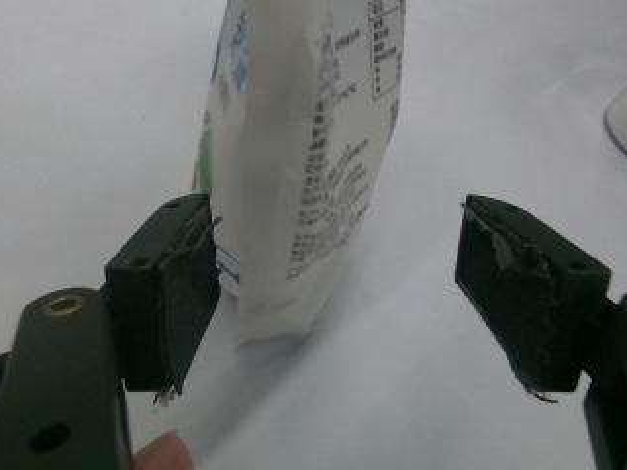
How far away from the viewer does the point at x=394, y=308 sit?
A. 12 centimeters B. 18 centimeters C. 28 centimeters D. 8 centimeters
B

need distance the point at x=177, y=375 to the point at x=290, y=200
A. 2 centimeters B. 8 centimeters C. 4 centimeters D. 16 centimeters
C

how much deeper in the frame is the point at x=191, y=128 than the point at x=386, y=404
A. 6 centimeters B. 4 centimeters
A

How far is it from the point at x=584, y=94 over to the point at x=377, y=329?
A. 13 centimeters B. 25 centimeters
B

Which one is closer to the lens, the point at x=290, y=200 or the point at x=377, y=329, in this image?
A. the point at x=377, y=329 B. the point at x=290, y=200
B

